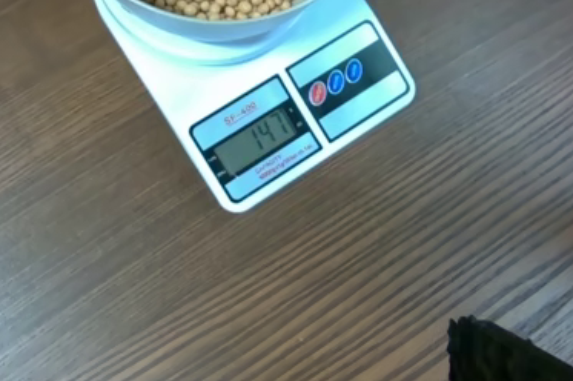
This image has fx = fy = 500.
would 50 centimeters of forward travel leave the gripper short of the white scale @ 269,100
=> No
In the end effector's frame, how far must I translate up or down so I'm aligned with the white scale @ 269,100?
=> 3.0 centimeters down
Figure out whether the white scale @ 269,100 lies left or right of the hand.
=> Right
